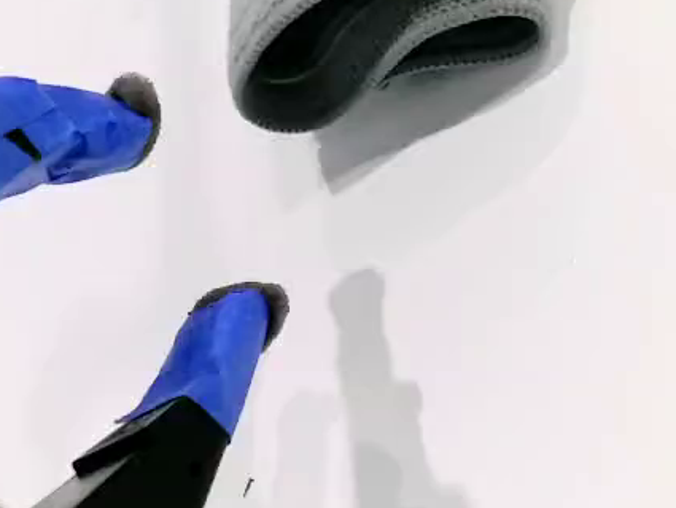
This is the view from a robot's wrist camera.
**I want to know how far the spot at pixel (540, 324) is from the camera. Tell me briefly.**
About 5.8 inches from the camera.

**Pick the farther one: the spot at pixel (428, 195) or the spot at pixel (38, 211). Tell me briefly.**
The spot at pixel (38, 211).

**Has the spot at pixel (449, 336) got more than 3 inches of space between it and the camera? Return a boolean.**
true

**how far is it the spot at pixel (449, 336) to the spot at pixel (557, 319)
Tell me briefly.**
I'd say 1.0 inches.

